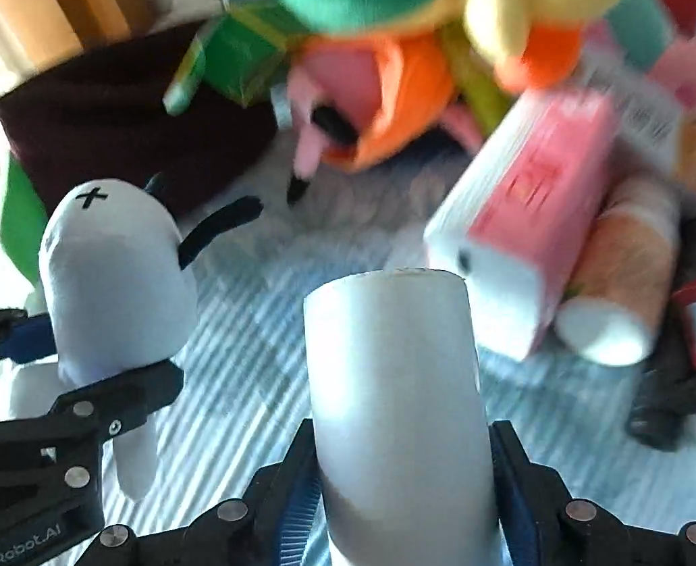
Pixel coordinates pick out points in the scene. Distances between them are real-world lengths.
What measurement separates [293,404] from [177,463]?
0.092 m

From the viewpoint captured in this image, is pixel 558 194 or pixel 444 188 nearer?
pixel 558 194

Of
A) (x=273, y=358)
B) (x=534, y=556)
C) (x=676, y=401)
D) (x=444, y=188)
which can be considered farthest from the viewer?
(x=444, y=188)

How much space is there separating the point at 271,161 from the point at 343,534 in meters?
0.319

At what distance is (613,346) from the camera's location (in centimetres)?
18.9

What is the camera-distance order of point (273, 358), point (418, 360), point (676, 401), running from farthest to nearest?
point (273, 358) → point (676, 401) → point (418, 360)

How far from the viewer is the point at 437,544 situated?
8.2 cm

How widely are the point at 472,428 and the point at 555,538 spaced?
0.035 meters

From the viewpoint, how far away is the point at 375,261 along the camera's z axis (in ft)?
0.927

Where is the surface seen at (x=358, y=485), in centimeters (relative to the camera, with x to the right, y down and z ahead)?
(0.2, 4.9, 9.3)

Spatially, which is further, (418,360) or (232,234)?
(232,234)

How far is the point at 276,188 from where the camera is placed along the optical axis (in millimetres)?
336

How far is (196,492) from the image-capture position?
229mm

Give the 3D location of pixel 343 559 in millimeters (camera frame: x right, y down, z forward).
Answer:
(-3, 72, 92)

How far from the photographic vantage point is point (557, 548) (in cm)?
6.2

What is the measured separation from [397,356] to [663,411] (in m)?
0.176

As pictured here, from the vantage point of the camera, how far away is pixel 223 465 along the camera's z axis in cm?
23.4

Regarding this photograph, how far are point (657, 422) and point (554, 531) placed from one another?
0.538 ft

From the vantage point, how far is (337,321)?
109 mm

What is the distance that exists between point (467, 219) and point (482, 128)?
0.093 meters

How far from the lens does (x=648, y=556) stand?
5.6 centimetres

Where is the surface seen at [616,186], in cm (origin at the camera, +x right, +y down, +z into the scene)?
(16.7, -6.6, 22.0)
